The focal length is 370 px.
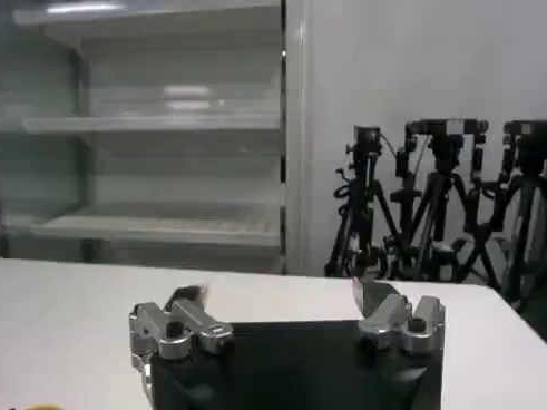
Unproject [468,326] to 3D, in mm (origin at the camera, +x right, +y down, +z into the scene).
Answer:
(281, 176, 524)

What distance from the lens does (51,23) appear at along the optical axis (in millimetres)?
1224

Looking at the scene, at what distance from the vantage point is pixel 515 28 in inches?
56.91

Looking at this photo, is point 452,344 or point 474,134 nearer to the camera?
point 452,344

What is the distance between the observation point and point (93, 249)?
5.354ft

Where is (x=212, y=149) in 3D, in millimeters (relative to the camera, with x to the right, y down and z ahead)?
(-249, -222, 1503)

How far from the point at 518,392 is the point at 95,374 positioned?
1.574 ft

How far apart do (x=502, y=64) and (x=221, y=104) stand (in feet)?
3.755

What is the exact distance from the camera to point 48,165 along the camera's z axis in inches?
54.86

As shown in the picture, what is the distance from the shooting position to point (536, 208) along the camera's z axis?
1216 millimetres

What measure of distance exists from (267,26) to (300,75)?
26.5cm

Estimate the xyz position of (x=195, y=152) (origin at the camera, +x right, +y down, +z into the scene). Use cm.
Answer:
(-31.9, -21.5, 151.4)

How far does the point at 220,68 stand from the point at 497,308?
127.1 centimetres

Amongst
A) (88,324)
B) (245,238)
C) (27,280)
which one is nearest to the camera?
(88,324)

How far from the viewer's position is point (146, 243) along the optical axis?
1.598m

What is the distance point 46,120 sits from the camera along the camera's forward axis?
1211 mm

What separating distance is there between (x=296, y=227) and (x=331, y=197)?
25.7cm

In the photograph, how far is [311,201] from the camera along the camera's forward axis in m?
1.626

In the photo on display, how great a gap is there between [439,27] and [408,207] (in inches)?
31.77

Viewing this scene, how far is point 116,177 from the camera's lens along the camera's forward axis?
1.590 m

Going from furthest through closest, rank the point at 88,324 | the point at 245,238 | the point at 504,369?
the point at 245,238 > the point at 88,324 > the point at 504,369

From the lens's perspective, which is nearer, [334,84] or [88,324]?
[88,324]
